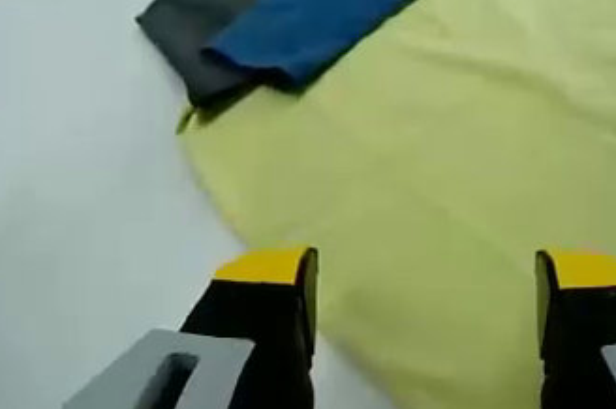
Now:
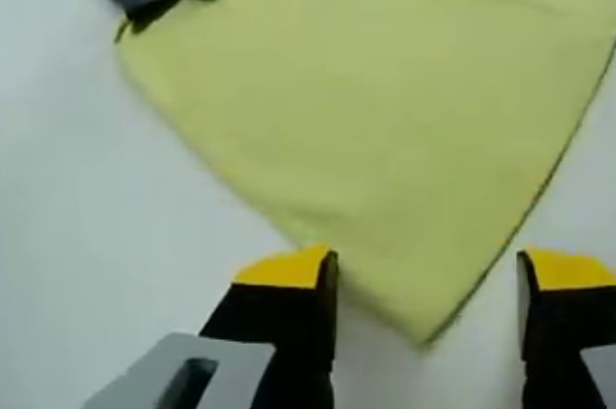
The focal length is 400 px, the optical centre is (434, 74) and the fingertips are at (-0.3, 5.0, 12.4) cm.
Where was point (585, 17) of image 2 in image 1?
out of view
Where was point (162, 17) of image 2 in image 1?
[233, 108]
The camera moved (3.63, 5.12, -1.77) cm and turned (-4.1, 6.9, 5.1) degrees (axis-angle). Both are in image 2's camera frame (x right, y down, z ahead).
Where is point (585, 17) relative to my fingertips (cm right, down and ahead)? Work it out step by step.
Match in image 1: out of view, so can't triangulate
Estimated depth: about 21.6 cm
Right of the camera: about 8.6 cm
Down from the camera: about -3.3 cm
Offset = (right, down, depth) - fingertips = (8.6, -3.3, 21.6) - (-0.3, 5.0, 12.4) = (8.9, -8.3, 9.2) cm
Between the fingers? no
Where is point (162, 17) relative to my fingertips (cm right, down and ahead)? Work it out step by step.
Match in image 1: (233, 108)
Lens distortion: too large to triangulate
Estimated depth: about 20.9 cm
Right of the camera: about -17.2 cm
Down from the camera: about -3.6 cm
Offset = (right, down, depth) - fingertips = (-17.2, -3.6, 20.9) - (-0.3, 5.0, 12.4) = (-16.9, -8.6, 8.5) cm
Between the fingers? no
